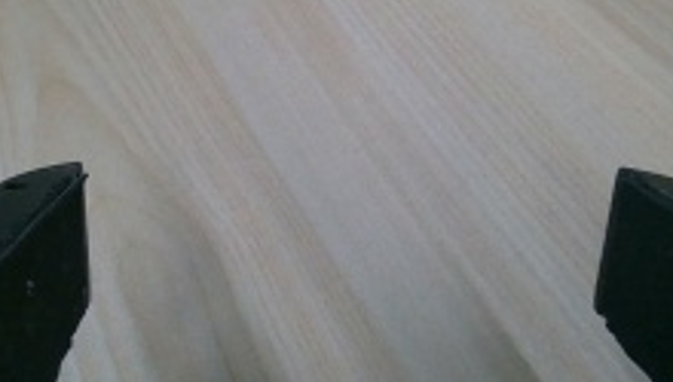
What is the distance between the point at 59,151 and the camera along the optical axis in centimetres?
14.4

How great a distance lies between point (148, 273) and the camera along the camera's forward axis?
0.428ft

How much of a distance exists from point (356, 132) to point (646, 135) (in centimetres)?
6.2

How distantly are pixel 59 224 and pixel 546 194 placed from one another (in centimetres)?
9.7

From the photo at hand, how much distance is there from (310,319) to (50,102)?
0.265 feet

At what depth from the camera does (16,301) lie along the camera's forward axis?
71 millimetres

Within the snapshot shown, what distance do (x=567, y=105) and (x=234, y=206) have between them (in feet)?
0.251

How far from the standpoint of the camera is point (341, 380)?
0.121 m

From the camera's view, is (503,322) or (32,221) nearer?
(32,221)

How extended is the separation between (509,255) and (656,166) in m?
0.039

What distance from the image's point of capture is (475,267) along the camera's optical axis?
13.2 cm

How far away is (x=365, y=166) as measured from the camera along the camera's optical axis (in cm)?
14.3

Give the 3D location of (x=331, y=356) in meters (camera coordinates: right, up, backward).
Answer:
(-0.001, -0.030, -0.123)

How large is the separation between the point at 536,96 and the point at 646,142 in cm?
2.4

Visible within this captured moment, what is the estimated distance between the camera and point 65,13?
16.5cm

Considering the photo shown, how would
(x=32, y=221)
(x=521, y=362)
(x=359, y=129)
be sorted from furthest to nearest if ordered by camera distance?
(x=359, y=129)
(x=521, y=362)
(x=32, y=221)

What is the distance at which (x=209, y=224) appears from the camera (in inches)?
5.35

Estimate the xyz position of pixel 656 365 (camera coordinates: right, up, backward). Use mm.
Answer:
(39, -21, -87)

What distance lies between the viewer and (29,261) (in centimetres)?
7.4

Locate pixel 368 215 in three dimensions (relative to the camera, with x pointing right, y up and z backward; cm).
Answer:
(0.6, -0.5, -13.7)

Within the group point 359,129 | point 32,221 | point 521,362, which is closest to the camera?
point 32,221

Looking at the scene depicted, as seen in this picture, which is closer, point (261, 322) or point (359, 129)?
point (261, 322)

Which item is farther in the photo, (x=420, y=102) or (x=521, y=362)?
(x=420, y=102)
